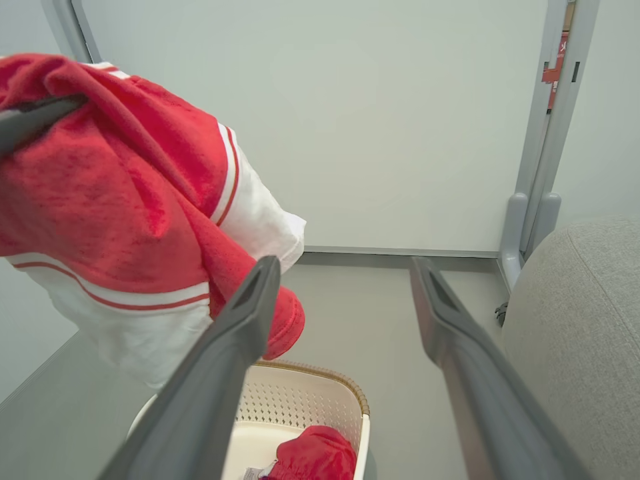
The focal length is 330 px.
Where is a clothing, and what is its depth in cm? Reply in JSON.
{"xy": [133, 214], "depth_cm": 16.0}
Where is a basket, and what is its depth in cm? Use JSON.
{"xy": [299, 395], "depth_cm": 50.9}
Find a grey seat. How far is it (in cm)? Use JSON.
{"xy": [631, 331], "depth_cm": 27.5}
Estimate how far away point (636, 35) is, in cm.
53.7
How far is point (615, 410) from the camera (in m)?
0.248
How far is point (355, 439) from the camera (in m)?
0.467
